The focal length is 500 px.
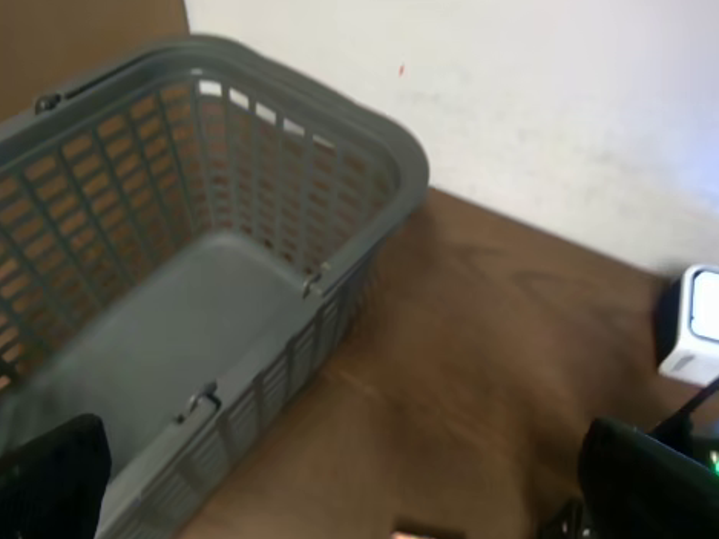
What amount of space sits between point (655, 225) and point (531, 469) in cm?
36.0

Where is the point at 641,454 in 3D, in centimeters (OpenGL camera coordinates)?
(4.4, -2.9, -7.9)

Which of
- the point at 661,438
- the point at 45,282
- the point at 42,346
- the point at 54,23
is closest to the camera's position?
the point at 661,438

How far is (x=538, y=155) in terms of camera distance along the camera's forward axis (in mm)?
662

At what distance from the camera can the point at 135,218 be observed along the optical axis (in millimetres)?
523

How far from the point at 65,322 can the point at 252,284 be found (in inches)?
8.16

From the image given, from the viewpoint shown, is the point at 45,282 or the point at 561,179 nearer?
the point at 45,282

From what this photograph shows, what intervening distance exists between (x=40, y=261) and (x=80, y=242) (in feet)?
0.13

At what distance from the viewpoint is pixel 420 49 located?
2.058 feet

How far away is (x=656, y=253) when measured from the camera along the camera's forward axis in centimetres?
69.0

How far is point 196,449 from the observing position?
29.6cm

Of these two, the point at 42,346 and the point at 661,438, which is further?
the point at 42,346

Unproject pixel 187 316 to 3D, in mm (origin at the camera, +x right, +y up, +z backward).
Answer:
(-201, -55, -575)

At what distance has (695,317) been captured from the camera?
1.919 feet

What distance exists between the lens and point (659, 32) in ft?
1.65

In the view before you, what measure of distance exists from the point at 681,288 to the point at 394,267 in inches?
13.57

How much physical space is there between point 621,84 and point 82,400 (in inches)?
26.44

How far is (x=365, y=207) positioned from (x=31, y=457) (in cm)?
39.8

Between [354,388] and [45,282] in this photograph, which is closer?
[45,282]

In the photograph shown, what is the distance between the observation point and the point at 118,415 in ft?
1.65

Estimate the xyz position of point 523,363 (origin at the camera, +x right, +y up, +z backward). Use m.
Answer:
(0.198, -0.114, -0.610)

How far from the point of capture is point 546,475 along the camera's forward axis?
53.4 centimetres

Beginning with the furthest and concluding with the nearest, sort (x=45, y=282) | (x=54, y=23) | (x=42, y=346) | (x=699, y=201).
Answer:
(x=699, y=201), (x=54, y=23), (x=42, y=346), (x=45, y=282)
